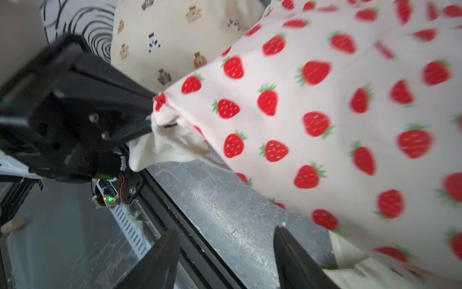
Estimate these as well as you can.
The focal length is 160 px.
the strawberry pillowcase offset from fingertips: right by 6cm, up by 6cm and forward by 5cm
